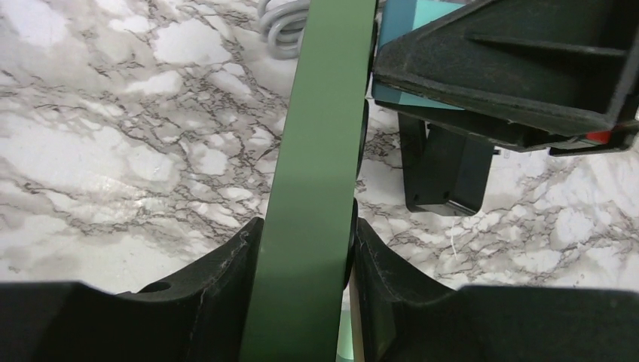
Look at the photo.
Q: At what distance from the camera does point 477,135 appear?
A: 0.165 m.
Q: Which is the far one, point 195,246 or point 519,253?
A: Point 519,253.
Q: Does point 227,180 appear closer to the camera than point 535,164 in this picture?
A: Yes.
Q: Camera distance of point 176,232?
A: 0.247 m.
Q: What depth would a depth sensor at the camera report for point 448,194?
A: 0.245 m.
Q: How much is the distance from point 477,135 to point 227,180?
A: 0.185 m.
